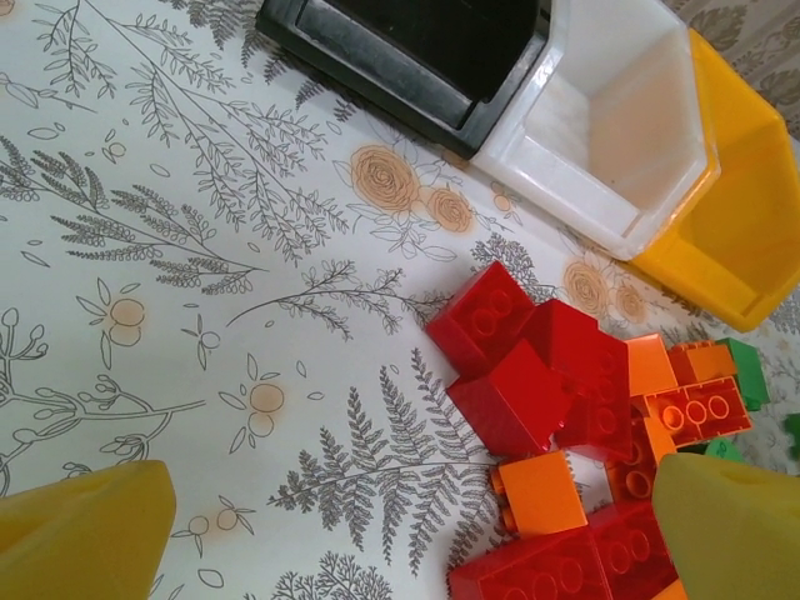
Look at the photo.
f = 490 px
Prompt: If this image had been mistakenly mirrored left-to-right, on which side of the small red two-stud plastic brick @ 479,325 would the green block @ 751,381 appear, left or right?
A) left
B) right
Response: A

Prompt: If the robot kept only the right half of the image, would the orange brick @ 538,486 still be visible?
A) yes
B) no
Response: A

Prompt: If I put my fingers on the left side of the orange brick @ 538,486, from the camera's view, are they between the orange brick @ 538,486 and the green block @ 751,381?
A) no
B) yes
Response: A

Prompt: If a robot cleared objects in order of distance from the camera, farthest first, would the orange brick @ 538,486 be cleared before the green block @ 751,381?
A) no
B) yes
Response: A

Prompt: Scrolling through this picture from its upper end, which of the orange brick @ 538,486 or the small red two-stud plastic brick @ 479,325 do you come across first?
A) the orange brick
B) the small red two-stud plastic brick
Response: B

